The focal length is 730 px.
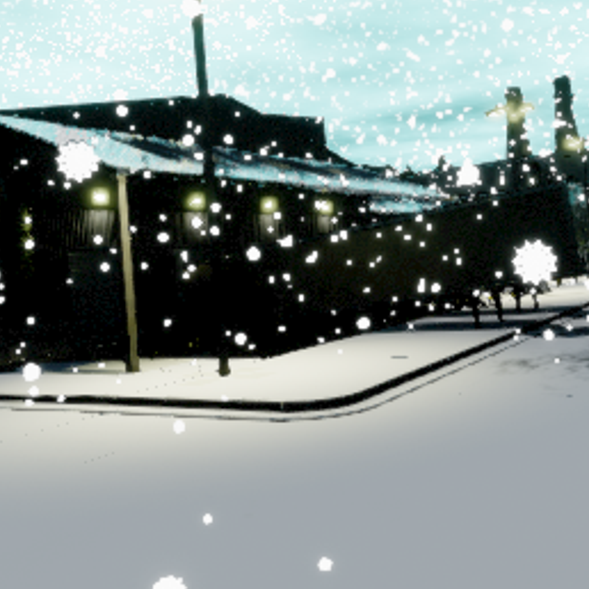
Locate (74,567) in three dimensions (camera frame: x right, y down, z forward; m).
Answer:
(-2.07, 2.59, 7.44)

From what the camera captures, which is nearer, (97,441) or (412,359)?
(97,441)

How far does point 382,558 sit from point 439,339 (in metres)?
15.0

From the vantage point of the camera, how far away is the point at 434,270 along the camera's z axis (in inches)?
920

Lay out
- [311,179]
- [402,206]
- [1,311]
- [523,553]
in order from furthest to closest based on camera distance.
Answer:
[402,206], [311,179], [1,311], [523,553]

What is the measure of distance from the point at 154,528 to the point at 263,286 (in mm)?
19311

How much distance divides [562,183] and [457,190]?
4484 centimetres

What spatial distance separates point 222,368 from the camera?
1778 cm

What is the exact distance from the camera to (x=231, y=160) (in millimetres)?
28046

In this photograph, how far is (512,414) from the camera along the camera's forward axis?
11.9 meters

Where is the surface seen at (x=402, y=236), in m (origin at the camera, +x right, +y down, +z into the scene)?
(3.68, -1.97, 23.92)

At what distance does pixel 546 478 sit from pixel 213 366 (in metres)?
12.3

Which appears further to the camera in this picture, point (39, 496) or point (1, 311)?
point (1, 311)

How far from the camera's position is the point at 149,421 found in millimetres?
14494

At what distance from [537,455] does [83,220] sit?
2032 centimetres

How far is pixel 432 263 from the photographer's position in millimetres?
23386

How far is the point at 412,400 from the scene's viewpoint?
13.9 meters

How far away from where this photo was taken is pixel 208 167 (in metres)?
17.6

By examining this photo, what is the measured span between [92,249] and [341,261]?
29.4 feet

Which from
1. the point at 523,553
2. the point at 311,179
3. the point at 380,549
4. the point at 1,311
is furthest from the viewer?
the point at 311,179

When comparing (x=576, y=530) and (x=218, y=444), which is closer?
(x=576, y=530)

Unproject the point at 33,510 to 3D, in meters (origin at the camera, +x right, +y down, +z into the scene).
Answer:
(-3.14, 2.60, 9.47)

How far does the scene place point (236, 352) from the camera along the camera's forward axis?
28597 millimetres
